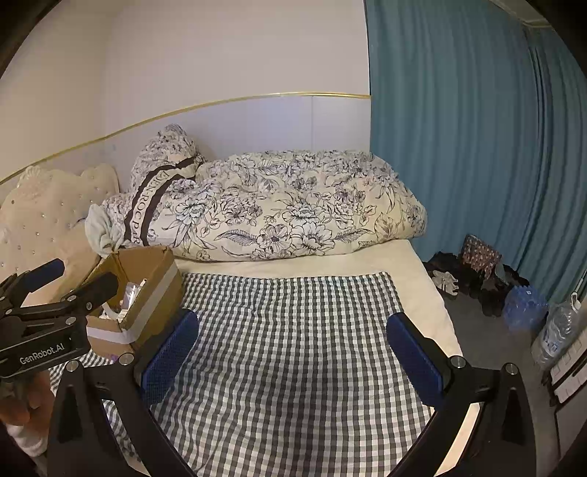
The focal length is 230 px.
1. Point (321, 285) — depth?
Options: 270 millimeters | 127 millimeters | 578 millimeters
578 millimeters
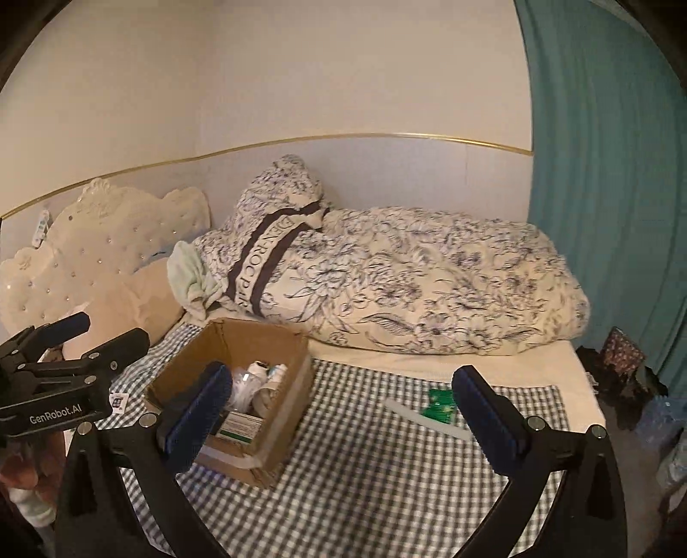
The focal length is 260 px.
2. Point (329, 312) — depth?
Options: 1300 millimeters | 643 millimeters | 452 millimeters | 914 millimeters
643 millimeters
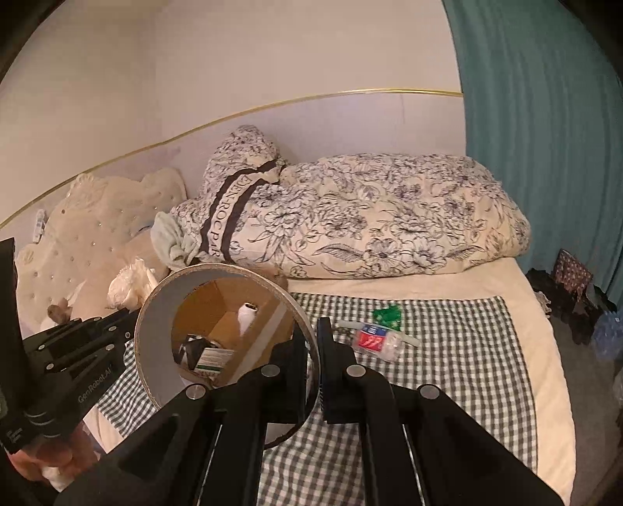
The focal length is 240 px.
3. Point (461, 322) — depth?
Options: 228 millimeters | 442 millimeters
442 millimeters
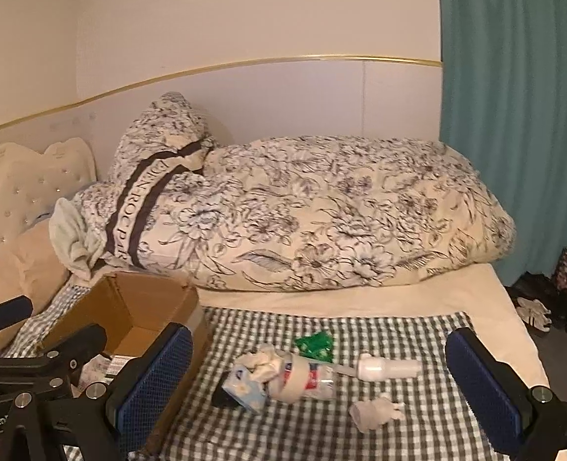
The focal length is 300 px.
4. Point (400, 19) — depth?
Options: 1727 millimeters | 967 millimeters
967 millimeters
